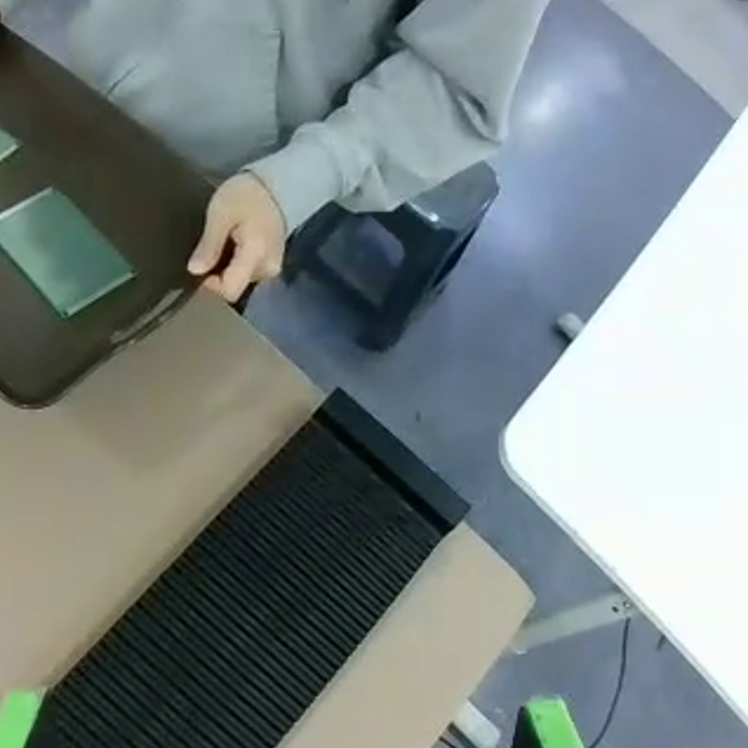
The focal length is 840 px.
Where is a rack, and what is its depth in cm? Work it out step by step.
Position in the image: (238, 643)
Endpoints: (152, 585), (305, 711)
Span in pixels = √((305 − 152)² + (711 − 585)²) = 198 px
Real span ≈ 17.7 cm
Depth = focal length × real span ÷ span in pixels = 840 × 17.7 ÷ 198 = 75.1 cm
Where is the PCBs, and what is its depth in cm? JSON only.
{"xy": [57, 248], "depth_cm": 68.3}
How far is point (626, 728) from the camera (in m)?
1.822
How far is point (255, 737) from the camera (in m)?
0.718
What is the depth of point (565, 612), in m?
1.164
